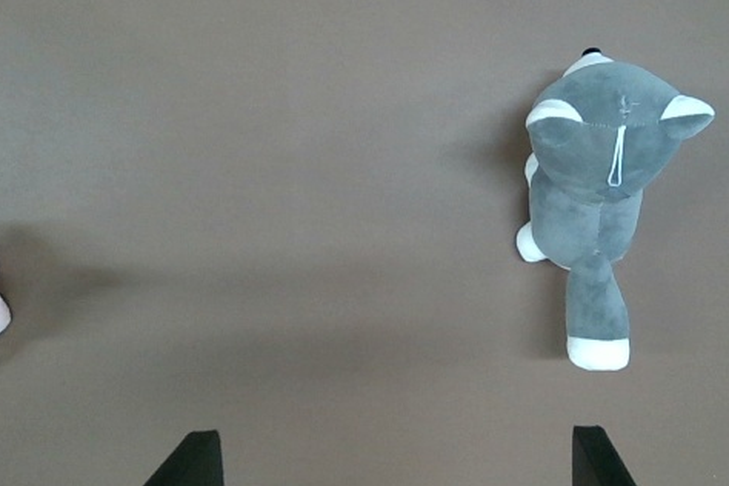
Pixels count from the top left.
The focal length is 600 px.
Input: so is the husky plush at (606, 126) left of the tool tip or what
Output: nope
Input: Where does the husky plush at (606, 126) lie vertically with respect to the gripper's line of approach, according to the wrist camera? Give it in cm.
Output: 9.7 centimetres up
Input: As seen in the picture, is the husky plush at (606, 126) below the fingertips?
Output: nope
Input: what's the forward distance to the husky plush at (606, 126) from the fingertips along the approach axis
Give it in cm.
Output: approximately 28.9 centimetres
